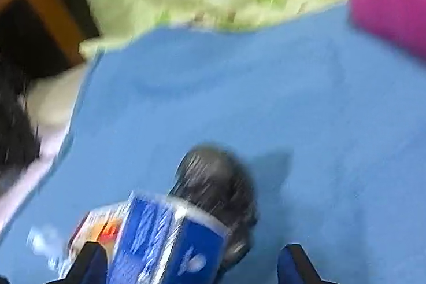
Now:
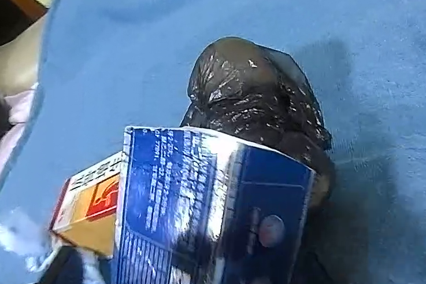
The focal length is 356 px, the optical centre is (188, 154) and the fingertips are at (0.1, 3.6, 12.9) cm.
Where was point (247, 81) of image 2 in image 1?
[211, 176]
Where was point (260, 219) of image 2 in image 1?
[193, 255]
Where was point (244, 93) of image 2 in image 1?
[207, 183]
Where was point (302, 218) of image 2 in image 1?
[215, 260]
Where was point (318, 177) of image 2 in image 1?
[238, 239]
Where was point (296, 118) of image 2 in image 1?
[234, 202]
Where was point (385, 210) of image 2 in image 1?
[274, 271]
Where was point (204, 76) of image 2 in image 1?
[187, 167]
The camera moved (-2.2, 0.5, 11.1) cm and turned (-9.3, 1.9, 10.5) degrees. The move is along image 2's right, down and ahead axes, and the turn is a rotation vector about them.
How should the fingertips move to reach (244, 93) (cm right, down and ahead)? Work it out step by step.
Match in image 1: (207, 183)
Lens distortion: small
With the camera's turn undone = (207, 183) rotated by (9.3, -1.9, -10.5) degrees = (195, 123)
Disparity in x = 195 - 244 = -49 px
Pixels from centre = 195 - 188 = 7 px
Depth = (focal length * move right - pixels from centre * move ahead) / disparity = (356 * (-2.2) - 7 * 11.1) / (-49) = (-783.2 - 77.7) / (-49) = -860.9 / (-49) = 17.6 cm
Right of the camera = (x - centre x) * depth / focal length = (244 - 188) * 17.6 / 356 = 2.8 cm
Down from the camera = (y - centre y) * depth / focal length = (93 - 154) * 17.6 / 356 = -3.0 cm
From the fingertips = (right, down, depth) - fingertips = (2.8, -3.0, 17.6) - (0.1, 3.6, 12.9) = (2.7, -6.6, 4.7) cm
Between the fingers? no
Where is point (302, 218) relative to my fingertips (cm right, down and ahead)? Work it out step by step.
Match in image 1: (215, 260)
Lens distortion: small
With the camera's turn undone = (215, 260) rotated by (9.3, -1.9, -10.5) degrees = (216, 194)
Disparity in x = 216 - 302 = -86 px
Pixels from centre = 216 - 188 = 28 px
Depth = (focal length * move right - pixels from centre * move ahead) / disparity = (356 * (-2.2) - 28 * 11.1) / (-86) = (-783.2 - 310.8) / (-86) = -1094 / (-86) = 12.7 cm
Right of the camera ≈ 4.2 cm
Down from the camera ≈ 2.4 cm
From the fingertips = (right, down, depth) - fingertips = (4.2, 2.4, 12.7) - (0.1, 3.6, 12.9) = (4.1, -1.2, -0.2) cm
Between the fingers? maybe
